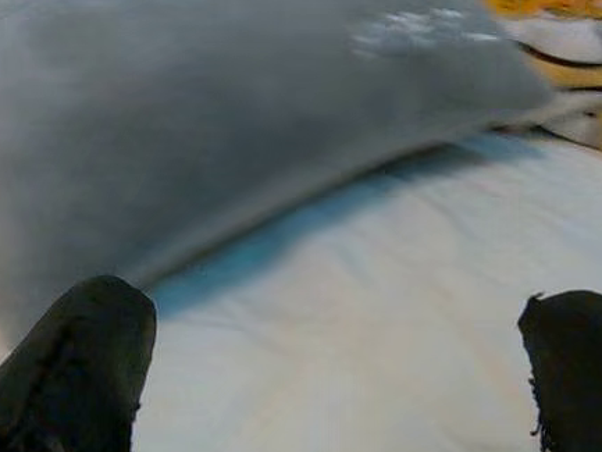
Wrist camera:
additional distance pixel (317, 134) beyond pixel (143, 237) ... 6.1 centimeters
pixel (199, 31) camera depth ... 29.6 centimeters
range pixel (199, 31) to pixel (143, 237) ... 11.2 centimeters
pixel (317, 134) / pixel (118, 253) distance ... 13.1 centimeters
